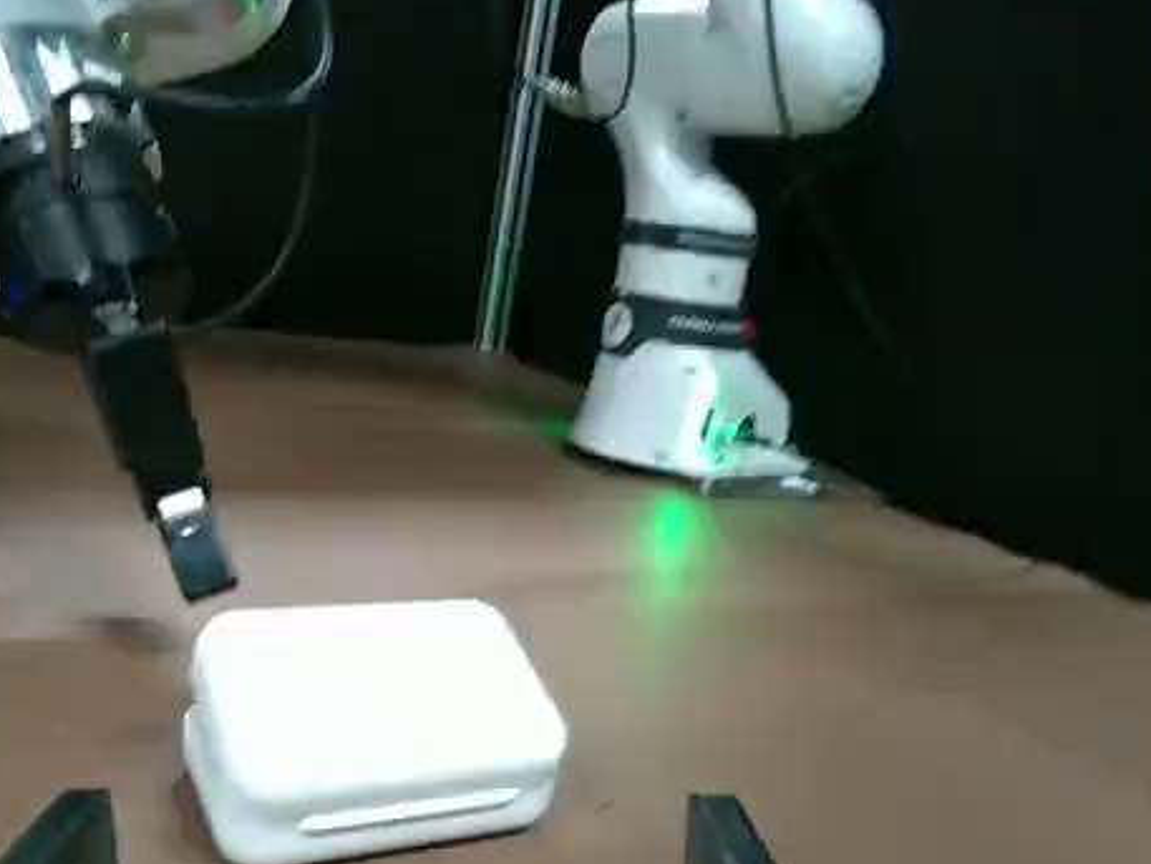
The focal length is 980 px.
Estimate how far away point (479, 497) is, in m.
0.694
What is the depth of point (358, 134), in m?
1.355
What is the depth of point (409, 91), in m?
1.373
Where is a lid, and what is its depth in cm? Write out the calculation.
Position in the image: (333, 704)
Endpoints: (201, 714), (551, 697)
Size in the image = √((551 - 201)² + (714 - 697)²) = 350 px
Real size ≈ 10.7 cm
Depth = focal length × real size / size in the image = 980 × 10.7 / 350 = 30.0 cm
